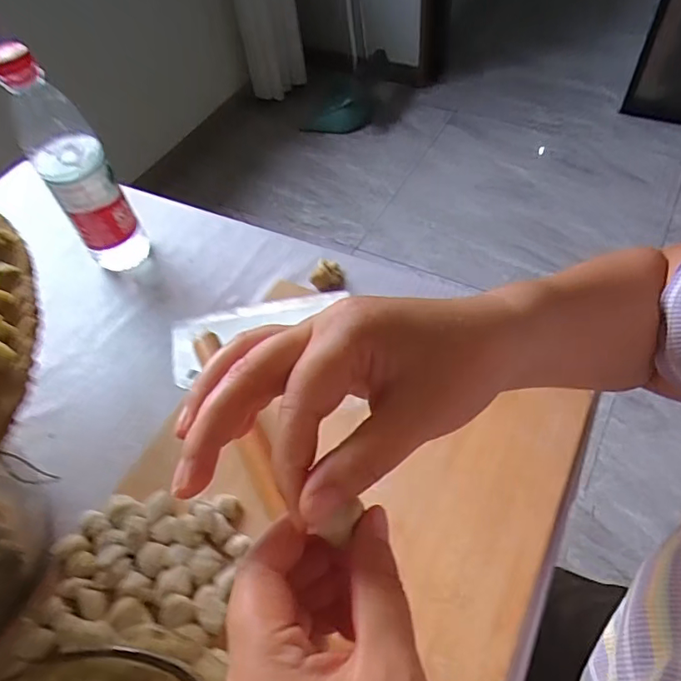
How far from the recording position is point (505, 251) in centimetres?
164.8

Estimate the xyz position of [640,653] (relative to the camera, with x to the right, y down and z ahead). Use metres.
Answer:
(0.138, 0.144, 0.240)

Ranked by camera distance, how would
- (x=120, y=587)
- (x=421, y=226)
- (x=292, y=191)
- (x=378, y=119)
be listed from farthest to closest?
(x=378, y=119), (x=292, y=191), (x=421, y=226), (x=120, y=587)

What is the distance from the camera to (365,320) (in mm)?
190

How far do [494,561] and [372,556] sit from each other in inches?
8.42

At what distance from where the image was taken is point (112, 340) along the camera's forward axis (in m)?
0.54

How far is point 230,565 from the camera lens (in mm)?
369

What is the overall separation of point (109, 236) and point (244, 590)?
1.547 feet

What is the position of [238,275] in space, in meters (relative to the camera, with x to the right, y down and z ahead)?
(-0.113, -0.072, 0.577)

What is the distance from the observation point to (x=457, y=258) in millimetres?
1623

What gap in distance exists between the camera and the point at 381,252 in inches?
64.05

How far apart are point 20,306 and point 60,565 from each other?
190mm

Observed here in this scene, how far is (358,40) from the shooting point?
2455mm

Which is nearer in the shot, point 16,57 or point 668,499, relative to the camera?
point 16,57

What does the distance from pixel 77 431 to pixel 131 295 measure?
16.4cm

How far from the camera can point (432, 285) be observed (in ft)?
5.18

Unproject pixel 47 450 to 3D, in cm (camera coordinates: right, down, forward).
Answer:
(-26.1, 9.9, 46.6)

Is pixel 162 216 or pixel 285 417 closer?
pixel 285 417

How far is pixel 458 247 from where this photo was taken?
5.376 ft

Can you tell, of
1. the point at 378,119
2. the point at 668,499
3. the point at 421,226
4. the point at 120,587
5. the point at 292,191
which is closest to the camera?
the point at 120,587

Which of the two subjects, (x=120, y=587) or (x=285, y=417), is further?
(x=120, y=587)

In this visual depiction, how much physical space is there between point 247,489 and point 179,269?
0.30 metres
